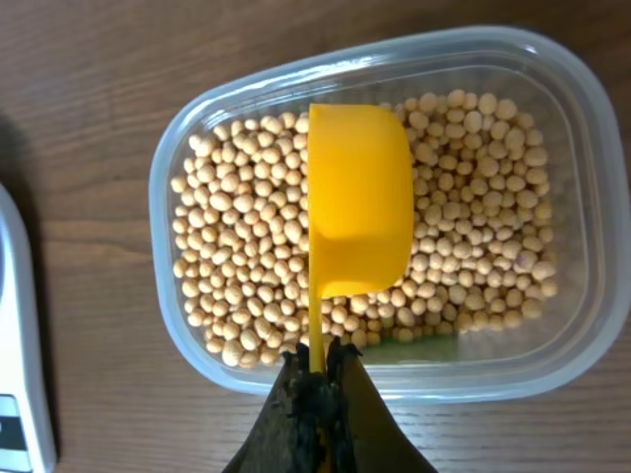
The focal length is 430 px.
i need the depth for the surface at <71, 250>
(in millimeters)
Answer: The range from the camera to the surface at <71, 250> is 275 millimeters.
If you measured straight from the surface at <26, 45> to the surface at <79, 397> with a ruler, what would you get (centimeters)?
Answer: A straight line from the surface at <26, 45> to the surface at <79, 397> would be 24.1 centimeters long.
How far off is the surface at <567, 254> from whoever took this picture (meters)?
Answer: The surface at <567, 254> has a depth from the camera of 0.143 meters.
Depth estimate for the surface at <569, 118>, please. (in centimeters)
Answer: From the viewpoint of this photo, the surface at <569, 118> is 12.9 centimeters away.
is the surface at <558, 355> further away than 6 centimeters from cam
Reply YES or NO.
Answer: YES
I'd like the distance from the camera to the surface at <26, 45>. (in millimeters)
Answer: The camera sees the surface at <26, 45> at a depth of 285 millimeters.
